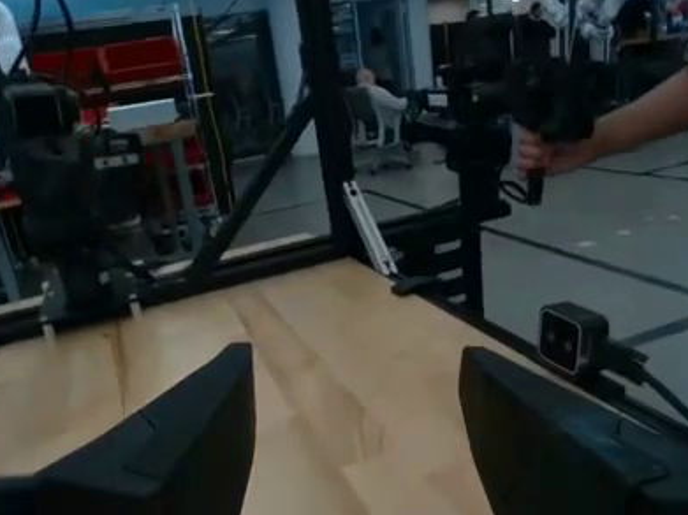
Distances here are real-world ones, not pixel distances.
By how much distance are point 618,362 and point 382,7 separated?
5874 millimetres

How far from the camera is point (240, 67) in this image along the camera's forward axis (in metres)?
5.560

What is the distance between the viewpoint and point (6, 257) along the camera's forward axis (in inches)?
118.78

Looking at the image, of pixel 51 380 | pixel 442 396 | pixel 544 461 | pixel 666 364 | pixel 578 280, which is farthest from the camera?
pixel 578 280

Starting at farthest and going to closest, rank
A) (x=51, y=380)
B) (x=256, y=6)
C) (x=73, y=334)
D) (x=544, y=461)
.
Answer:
(x=256, y=6), (x=73, y=334), (x=51, y=380), (x=544, y=461)

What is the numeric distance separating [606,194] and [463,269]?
12.456 ft

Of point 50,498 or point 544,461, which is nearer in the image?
point 50,498

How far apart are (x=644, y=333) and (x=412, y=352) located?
2.075m

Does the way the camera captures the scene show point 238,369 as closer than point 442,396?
Yes

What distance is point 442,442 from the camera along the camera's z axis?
1.302 feet

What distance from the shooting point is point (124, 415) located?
0.483 metres

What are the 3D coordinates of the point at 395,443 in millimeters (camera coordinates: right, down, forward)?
(36, 132, 401)

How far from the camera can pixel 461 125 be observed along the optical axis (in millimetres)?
931

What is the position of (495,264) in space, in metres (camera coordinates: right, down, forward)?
(0.836, 0.041, 3.203)

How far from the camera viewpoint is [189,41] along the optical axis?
4.701 meters

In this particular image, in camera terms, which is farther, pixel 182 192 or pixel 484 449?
pixel 182 192

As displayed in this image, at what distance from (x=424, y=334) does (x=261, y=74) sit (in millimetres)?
5470

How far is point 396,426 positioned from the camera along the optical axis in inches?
16.59

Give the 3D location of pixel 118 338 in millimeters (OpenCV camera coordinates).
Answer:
(-264, 95, 651)

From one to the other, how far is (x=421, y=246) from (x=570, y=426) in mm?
814

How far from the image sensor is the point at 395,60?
582.8 cm

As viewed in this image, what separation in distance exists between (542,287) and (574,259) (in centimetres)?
43.4

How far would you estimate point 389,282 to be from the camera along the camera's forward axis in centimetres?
71.5
